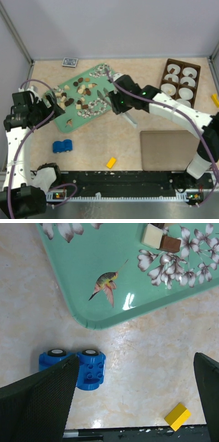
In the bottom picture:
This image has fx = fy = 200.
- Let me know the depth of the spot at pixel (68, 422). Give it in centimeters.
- Roughly 34.4 cm
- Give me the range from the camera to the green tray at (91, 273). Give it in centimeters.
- Roughly 28.7 cm
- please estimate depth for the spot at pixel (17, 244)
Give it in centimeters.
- Roughly 25.8 cm
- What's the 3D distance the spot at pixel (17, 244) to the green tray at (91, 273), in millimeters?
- Roughly 94 mm
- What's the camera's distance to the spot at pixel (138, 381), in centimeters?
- Roughly 36.6 cm
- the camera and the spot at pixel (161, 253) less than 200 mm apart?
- No
